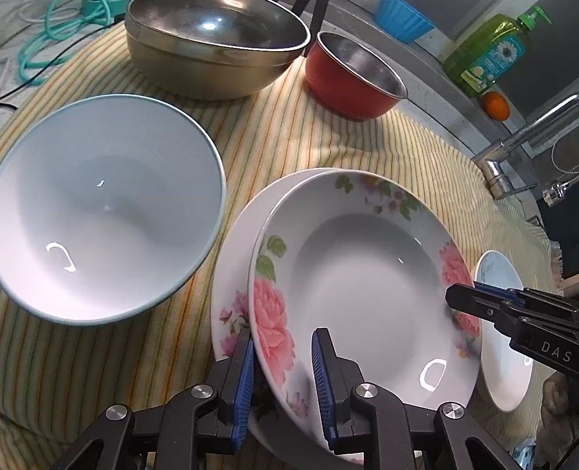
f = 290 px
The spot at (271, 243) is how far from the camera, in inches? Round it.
5 in.

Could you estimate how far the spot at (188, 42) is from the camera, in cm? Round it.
13 cm.

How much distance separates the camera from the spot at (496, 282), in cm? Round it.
28 cm.

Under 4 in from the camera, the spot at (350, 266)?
No.

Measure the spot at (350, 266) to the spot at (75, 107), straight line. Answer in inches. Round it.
7 in.

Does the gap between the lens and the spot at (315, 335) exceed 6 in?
No.

